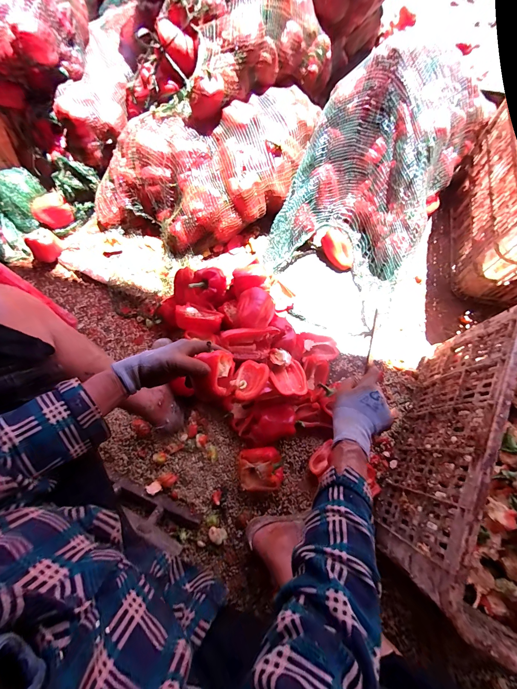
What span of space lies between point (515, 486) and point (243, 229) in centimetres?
87.3

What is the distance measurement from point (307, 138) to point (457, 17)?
139.6 cm

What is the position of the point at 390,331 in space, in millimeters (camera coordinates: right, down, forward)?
(365, -37, 777)

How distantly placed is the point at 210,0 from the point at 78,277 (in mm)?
814

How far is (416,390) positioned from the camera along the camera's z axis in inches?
27.59

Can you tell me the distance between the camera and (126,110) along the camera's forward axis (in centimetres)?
87.5

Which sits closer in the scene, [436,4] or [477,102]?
[477,102]

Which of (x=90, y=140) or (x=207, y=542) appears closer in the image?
(x=207, y=542)

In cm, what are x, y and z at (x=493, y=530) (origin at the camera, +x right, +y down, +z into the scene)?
(39.5, 31.3, 47.3)

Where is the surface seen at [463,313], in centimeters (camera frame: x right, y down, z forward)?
(58.6, -8.9, 80.1)

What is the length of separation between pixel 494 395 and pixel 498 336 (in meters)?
0.14

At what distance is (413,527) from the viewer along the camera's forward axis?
19.01 inches

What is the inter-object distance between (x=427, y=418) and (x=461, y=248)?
21.53 inches

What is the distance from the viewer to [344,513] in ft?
1.06

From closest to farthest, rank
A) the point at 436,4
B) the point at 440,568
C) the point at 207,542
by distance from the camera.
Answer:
the point at 440,568, the point at 207,542, the point at 436,4

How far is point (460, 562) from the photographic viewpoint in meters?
0.34

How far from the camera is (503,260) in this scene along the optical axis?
66.5cm

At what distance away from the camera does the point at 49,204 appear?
0.88 metres

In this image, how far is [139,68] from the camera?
807mm

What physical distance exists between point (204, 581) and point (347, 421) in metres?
0.29

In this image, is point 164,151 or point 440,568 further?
point 164,151

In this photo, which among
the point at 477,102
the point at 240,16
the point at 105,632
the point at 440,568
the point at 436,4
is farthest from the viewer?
the point at 436,4

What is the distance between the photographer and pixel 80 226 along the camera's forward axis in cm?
92.8
